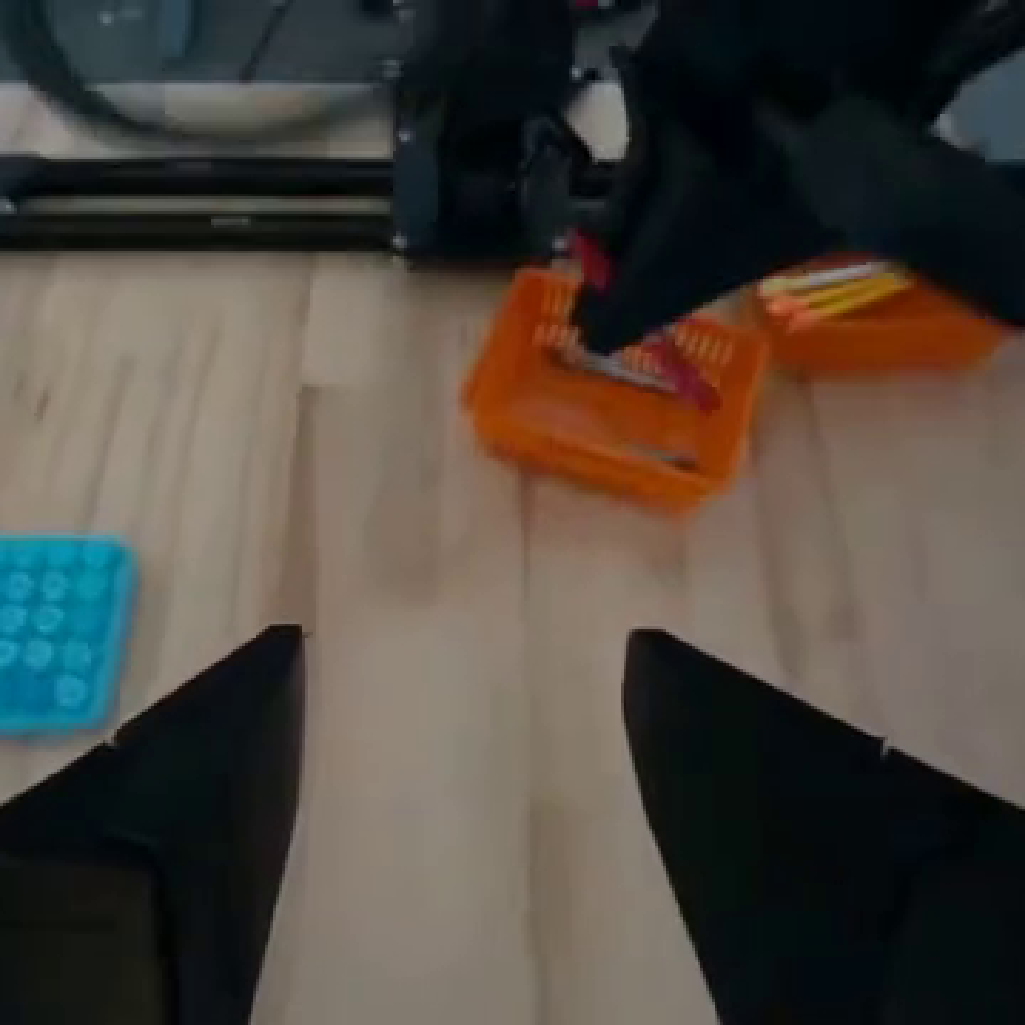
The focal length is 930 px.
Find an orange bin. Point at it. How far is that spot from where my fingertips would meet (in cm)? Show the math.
Where the fingertips would meet: at (484, 682), depth ≈ 11.0 cm
Orange bin: at (681, 437), depth ≈ 56.3 cm
Ahead = object depth - fingertip depth = 56.3 - 11.0 = 45.3 cm
Right of the fingertips ≈ 16.3 cm
Down from the fingertips ≈ -7.0 cm
Distance = √(ahead² + right² + down²) = √(45.3² + 16.3² + (-7.0)²) = 48.6 cm
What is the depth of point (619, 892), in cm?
44.0
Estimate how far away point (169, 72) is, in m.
2.107
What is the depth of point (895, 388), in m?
0.586
